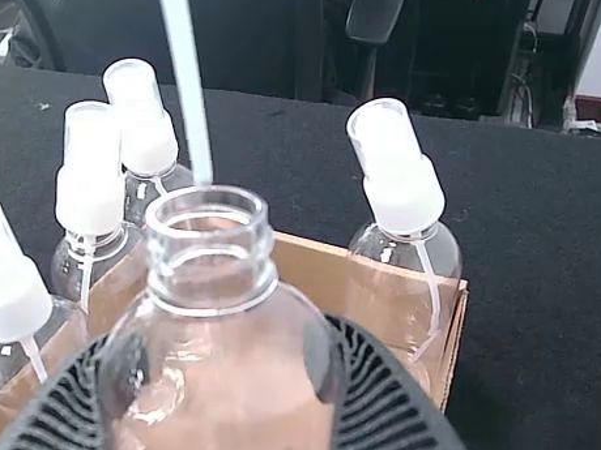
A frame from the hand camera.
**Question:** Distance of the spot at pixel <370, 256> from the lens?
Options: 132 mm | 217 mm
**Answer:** 217 mm

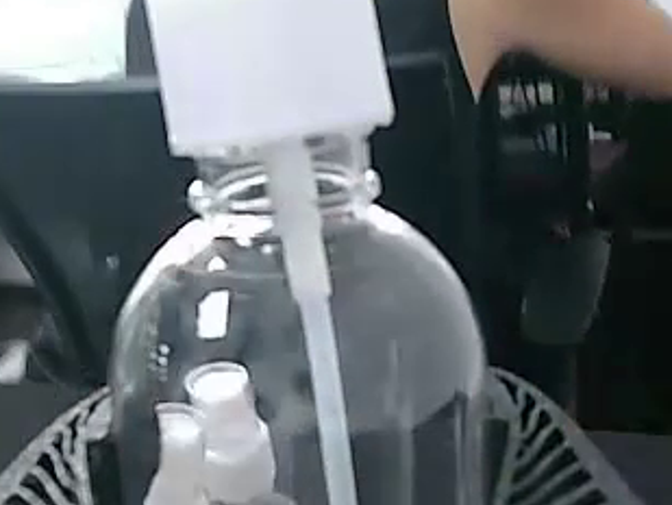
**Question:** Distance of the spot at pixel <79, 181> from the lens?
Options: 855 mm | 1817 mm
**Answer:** 855 mm

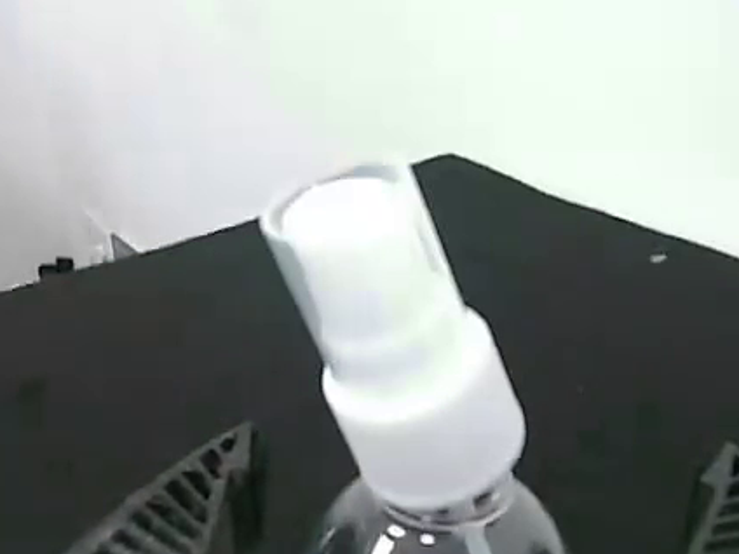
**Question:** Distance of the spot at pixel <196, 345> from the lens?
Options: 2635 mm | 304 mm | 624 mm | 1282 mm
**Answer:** 304 mm

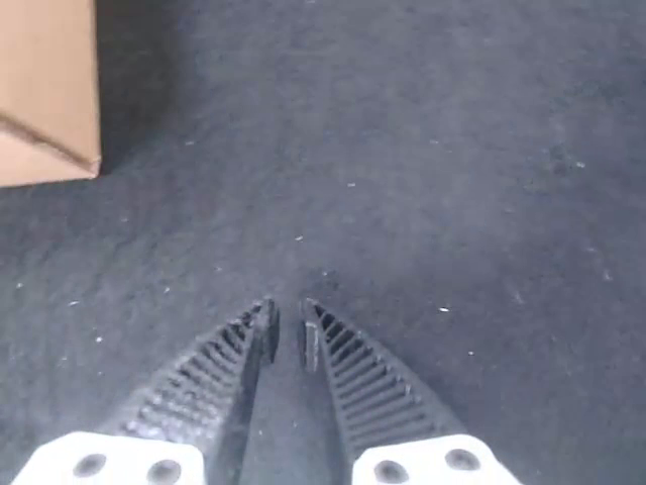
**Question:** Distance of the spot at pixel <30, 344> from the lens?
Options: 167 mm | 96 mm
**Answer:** 167 mm

